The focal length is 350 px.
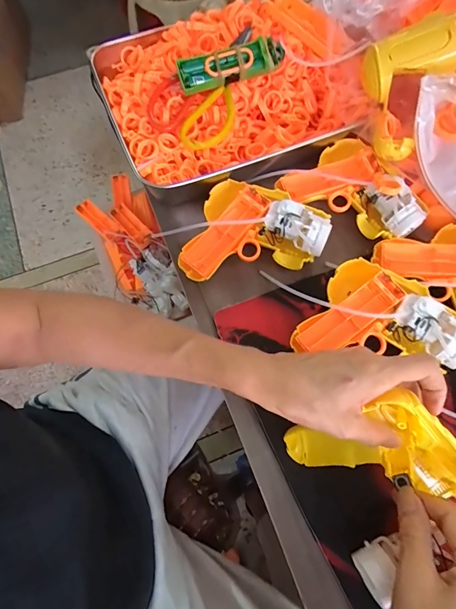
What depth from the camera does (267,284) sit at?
38.2 centimetres

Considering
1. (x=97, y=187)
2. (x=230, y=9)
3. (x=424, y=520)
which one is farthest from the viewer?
(x=97, y=187)

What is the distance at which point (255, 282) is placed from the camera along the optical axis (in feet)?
1.257

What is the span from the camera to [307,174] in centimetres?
39.8

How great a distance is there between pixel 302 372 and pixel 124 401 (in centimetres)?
27.2

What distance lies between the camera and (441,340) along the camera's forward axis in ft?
1.013

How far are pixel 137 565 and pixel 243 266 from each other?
1.022 ft

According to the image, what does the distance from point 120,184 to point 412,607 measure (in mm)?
671

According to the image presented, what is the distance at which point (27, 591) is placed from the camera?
0.195 metres

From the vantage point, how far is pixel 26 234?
3.979 ft

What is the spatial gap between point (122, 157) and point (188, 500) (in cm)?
123.8

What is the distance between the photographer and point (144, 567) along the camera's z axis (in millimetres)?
341

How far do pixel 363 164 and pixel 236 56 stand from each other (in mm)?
183

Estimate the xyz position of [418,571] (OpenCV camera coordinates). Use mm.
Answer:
(116, 162, 210)

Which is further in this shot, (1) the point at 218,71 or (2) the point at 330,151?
(2) the point at 330,151

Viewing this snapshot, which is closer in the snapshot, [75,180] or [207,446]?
[207,446]

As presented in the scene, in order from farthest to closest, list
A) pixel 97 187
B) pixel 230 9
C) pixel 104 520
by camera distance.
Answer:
pixel 97 187
pixel 230 9
pixel 104 520

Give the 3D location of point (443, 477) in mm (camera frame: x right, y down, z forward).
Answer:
(184, 149, 296)

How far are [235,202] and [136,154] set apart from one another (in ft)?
0.402

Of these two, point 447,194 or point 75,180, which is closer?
point 447,194

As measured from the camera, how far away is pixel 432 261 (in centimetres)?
35.7

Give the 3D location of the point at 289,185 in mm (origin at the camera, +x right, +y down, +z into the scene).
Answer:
(72, -139, 403)

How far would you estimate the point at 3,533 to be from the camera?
19.3 centimetres
